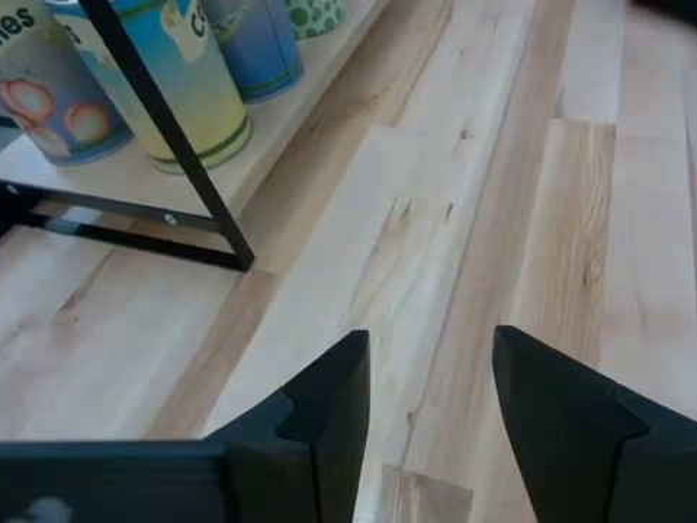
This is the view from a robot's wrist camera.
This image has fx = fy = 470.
Operator: Who is nearer to the camera, the surface at (584, 57) or the surface at (180, 67)? Format: JSON
Robot: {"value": "surface at (180, 67)"}
Operator: Which is closer to the camera if you compare the surface at (646, 96) and the surface at (111, 25)? Format: JSON
Robot: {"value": "surface at (111, 25)"}
Operator: Let me know the depth of the surface at (64, 275). Answer in m. Format: JSON
Robot: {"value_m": 0.323}
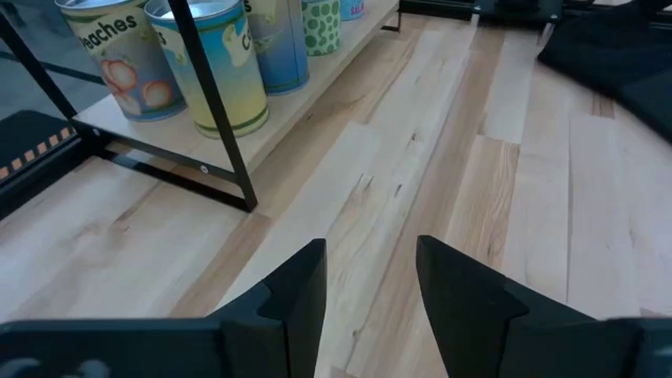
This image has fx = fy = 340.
Operator: Who is nearer to the camera, the surface at (464, 280) or the surface at (338, 175)? Format: JSON
Robot: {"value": "surface at (464, 280)"}
Operator: Which is closer to the camera if you compare the surface at (645, 106) and the surface at (580, 302)? Format: JSON
Robot: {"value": "surface at (580, 302)"}
Operator: Let me know the depth of the surface at (534, 187). Answer in m. Format: JSON
Robot: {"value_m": 0.301}
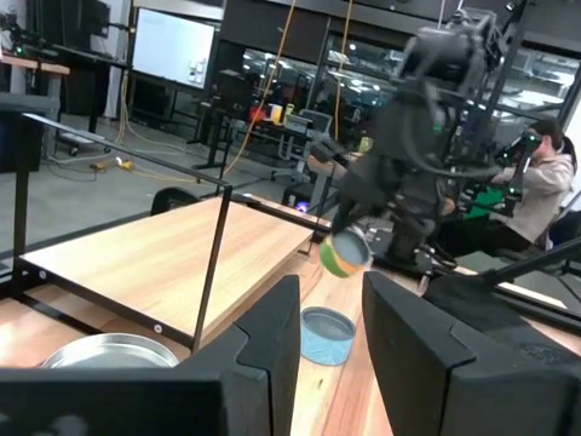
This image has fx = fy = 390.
Operator: Who is nearer to the camera, the surface at (407, 394) or the surface at (257, 222)? Format: JSON
Robot: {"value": "surface at (407, 394)"}
Operator: Which is closer to the camera if you compare the surface at (165, 361) and the surface at (299, 34)? Format: JSON
Robot: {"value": "surface at (165, 361)"}
Operator: Let me know the depth of the surface at (193, 135). Answer in m. Format: JSON
Robot: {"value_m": 3.836}
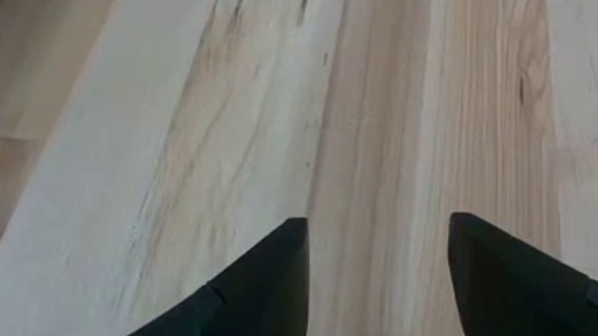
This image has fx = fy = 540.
Operator: Who is nearer to the camera, the surface at (221, 186) or the surface at (167, 48)? Format: JSON
Robot: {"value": "surface at (221, 186)"}
Operator: Which is closer to the camera if you compare the surface at (135, 20) and the surface at (185, 241)? Format: JSON
Robot: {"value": "surface at (185, 241)"}
Operator: Let me know the depth of the surface at (411, 214). Answer in m. Format: JSON
Robot: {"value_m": 0.165}
